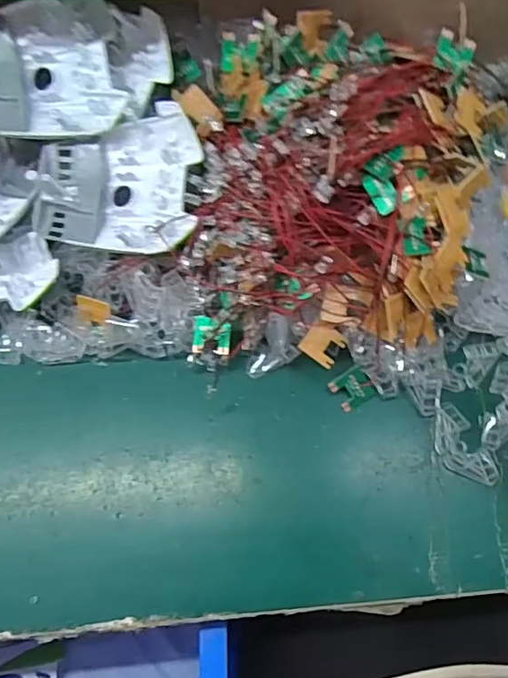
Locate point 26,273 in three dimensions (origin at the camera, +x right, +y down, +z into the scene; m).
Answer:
(-0.154, -0.039, 0.416)

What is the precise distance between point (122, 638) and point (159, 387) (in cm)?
45.5

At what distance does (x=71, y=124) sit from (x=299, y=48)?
6.38 inches

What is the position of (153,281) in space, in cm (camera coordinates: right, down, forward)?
(-6.5, -3.4, 39.5)

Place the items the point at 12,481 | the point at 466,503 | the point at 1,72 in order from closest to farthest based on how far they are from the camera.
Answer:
the point at 466,503 → the point at 12,481 → the point at 1,72

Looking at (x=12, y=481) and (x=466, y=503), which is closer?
(x=466, y=503)

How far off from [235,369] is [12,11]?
10.82 inches

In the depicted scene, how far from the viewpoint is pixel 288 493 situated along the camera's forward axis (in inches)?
14.49

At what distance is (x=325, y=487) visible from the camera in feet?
1.202

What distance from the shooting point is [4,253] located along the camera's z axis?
423 millimetres

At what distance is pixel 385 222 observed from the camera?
347 millimetres

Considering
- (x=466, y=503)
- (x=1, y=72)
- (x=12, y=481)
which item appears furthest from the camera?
(x=1, y=72)

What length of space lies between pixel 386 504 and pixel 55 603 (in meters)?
0.231

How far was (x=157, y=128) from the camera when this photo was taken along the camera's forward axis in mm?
410

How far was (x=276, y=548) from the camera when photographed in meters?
0.356

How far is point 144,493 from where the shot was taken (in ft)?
1.226

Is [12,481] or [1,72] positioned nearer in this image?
[12,481]

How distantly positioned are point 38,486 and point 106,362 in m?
0.098

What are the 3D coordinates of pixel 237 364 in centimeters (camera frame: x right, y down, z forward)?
(-1.0, 2.1, 40.4)

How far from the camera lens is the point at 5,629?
353 millimetres

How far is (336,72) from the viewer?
413 mm

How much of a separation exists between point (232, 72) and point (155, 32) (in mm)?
55

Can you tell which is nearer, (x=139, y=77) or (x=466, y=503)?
(x=466, y=503)
